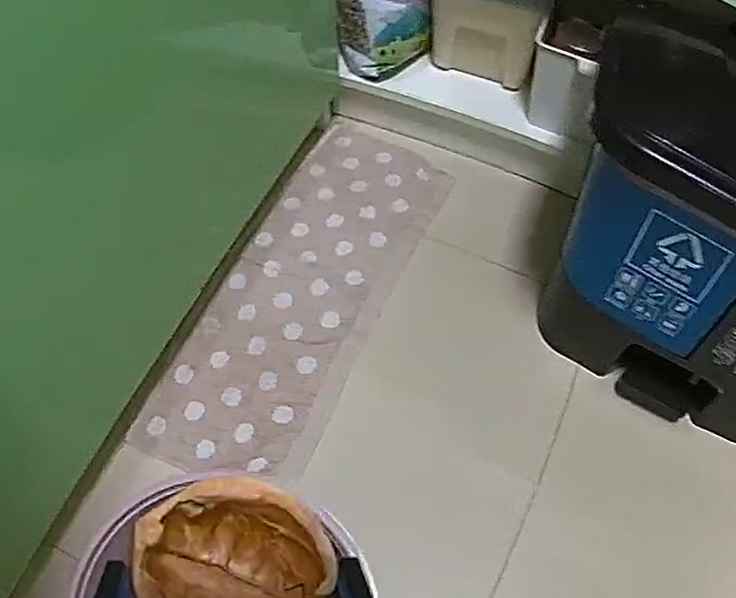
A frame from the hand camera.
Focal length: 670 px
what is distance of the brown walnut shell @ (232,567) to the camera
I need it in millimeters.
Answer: Around 110 mm
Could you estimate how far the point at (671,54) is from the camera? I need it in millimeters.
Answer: Around 610 mm
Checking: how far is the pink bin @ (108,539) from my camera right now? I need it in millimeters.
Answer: Around 417 mm
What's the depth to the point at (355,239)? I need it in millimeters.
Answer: Around 923 mm
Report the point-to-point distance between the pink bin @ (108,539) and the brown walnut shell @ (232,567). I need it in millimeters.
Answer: Around 365 mm
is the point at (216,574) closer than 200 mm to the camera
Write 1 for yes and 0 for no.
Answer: 1
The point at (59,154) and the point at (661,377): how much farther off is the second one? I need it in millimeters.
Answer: Around 318 mm
